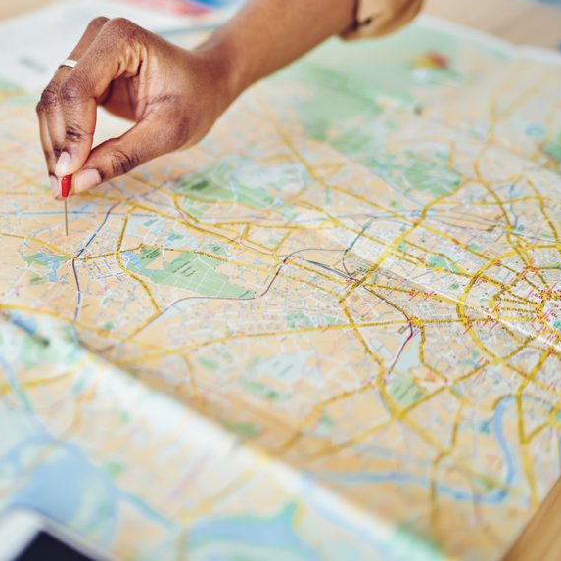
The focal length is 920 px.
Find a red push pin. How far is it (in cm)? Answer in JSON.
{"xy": [65, 197], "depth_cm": 46.7}
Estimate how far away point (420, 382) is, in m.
0.40
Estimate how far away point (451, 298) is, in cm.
44.7
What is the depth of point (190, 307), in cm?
42.5
